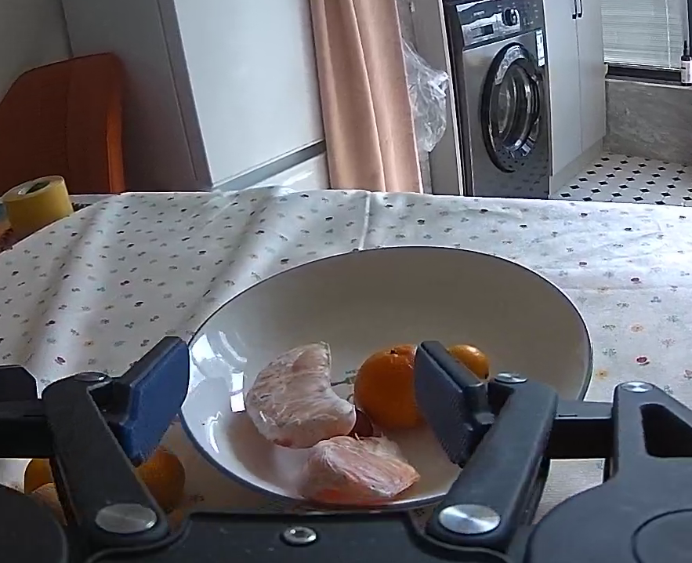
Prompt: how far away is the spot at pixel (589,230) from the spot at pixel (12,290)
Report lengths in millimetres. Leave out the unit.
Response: 500

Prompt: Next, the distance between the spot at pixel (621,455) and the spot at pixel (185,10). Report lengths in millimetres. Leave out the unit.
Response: 1096

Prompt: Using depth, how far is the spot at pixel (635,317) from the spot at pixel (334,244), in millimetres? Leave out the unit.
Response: 252

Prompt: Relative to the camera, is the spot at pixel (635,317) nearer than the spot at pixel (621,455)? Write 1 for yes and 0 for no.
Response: 0

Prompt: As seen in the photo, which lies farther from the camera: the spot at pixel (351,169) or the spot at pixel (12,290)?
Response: spot at pixel (351,169)

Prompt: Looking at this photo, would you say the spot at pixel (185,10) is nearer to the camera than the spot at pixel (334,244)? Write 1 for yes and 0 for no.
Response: 0

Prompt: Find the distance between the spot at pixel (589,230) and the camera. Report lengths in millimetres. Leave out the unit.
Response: 440

